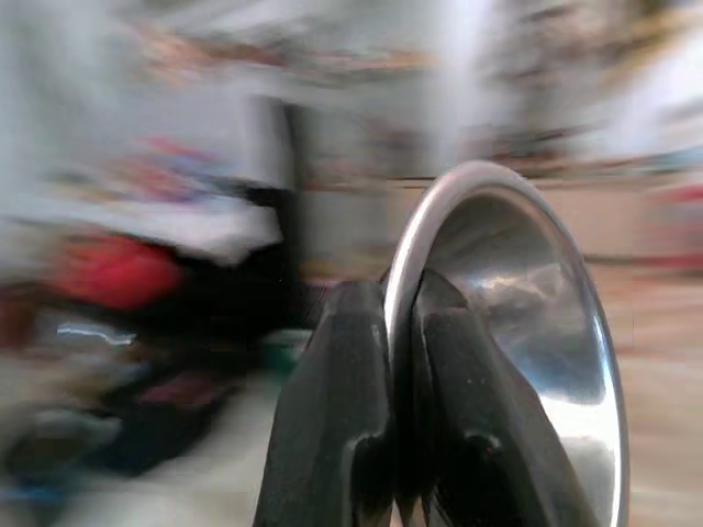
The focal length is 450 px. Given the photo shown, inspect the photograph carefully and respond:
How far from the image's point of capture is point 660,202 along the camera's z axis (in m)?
0.82

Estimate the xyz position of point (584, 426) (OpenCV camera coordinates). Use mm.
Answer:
(87, 61, 166)

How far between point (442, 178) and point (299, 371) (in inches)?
2.30

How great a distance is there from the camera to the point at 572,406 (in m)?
0.17

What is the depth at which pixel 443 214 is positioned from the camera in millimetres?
96

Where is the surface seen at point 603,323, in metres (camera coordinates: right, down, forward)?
(0.098, 0.023, 0.172)

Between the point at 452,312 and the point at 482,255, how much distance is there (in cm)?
8.6

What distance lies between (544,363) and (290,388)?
13.6cm

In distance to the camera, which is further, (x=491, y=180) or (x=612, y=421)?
(x=612, y=421)

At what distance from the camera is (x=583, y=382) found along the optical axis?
0.557 feet

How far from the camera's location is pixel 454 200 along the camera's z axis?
0.10 m

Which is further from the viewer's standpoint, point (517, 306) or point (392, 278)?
point (517, 306)

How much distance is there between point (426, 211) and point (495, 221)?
6.1 cm

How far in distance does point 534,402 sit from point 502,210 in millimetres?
88

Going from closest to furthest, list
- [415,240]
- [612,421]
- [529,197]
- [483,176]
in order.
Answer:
[415,240]
[483,176]
[529,197]
[612,421]

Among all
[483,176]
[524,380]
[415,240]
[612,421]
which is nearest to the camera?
[524,380]

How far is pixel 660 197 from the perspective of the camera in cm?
82.2

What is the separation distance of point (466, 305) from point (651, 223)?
0.93 meters

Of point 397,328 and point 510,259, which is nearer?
point 397,328

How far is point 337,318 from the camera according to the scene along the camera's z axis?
2.81 inches

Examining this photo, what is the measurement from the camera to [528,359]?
6.67 inches

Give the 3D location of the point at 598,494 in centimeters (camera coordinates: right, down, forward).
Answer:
(8.5, 8.0, 15.4)

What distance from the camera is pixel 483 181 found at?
4.48 inches
